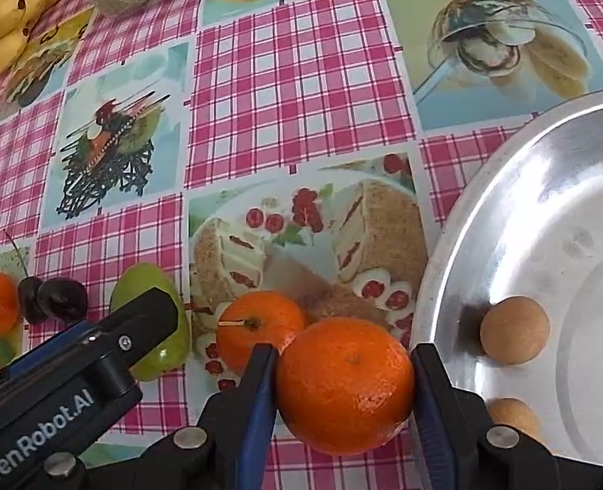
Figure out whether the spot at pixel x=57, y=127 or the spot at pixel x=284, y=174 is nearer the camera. the spot at pixel x=284, y=174
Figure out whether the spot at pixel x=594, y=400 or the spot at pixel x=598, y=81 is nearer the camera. the spot at pixel x=594, y=400
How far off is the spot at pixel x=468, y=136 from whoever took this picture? 7.5 inches
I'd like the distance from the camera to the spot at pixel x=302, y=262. 7.7 inches
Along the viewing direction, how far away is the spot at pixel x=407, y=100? 8.1 inches
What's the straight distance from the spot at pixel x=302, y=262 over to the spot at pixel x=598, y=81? 7.2 inches
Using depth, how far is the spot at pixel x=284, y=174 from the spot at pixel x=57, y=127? 7.9 inches
